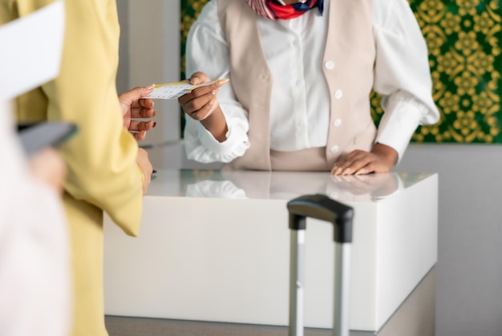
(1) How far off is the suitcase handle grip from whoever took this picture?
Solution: 2.35 m
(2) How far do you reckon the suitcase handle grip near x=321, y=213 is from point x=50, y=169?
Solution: 0.74 m
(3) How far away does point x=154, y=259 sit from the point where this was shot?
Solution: 2.94 m
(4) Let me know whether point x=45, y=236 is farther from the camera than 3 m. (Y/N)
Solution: N
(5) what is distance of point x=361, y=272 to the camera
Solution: 2.81 m
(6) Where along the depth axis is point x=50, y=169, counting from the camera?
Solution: 1.75 m
